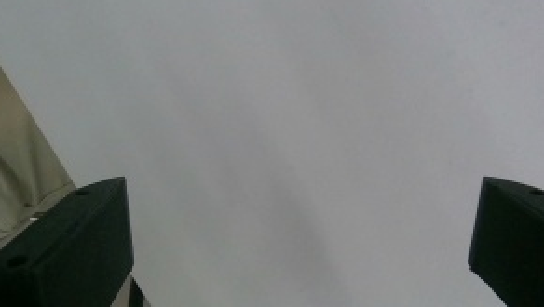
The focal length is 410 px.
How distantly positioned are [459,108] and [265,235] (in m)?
0.124

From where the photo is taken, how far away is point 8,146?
35.9 cm

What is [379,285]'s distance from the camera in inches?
8.67

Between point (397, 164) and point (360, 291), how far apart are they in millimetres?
72

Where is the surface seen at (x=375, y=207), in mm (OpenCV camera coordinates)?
(56, 29, 219)

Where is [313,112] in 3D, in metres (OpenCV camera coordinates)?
(0.022, -0.021, 0.216)

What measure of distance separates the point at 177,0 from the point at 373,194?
0.145 m

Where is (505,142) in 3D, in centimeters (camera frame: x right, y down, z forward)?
(12.7, -0.6, 22.3)

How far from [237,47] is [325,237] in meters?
0.111

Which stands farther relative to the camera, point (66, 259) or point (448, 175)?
point (448, 175)

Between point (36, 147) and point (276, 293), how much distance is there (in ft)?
0.889

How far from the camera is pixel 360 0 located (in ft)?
0.711

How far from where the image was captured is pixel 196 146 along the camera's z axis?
21.3 centimetres

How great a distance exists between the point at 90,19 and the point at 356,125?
149 mm

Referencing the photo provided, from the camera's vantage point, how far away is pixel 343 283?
219 mm

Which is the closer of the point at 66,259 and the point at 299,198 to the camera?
the point at 66,259

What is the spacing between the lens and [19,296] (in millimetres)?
59

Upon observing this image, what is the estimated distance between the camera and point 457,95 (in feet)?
0.724

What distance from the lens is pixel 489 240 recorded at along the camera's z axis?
0.094m

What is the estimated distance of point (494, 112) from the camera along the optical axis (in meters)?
0.222

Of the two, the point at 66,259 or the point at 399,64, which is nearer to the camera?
the point at 66,259
